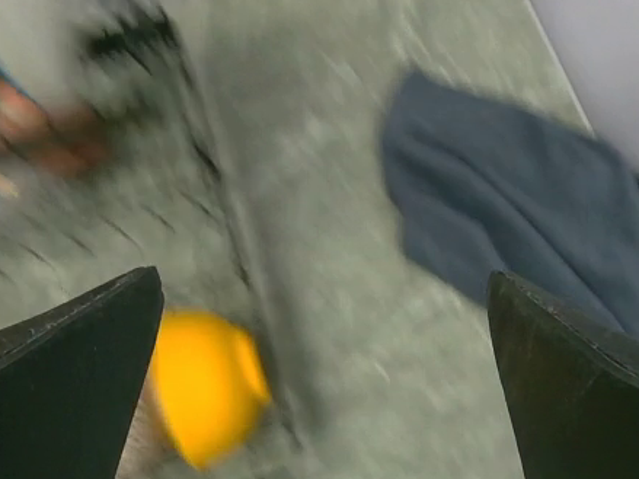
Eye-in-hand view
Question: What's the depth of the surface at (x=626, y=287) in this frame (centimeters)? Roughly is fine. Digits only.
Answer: 46

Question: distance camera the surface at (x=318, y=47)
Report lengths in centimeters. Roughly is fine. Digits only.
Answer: 57

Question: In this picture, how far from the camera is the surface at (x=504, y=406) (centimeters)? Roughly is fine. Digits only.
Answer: 47

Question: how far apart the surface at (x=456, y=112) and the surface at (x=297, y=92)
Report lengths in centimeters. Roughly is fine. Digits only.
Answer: 15

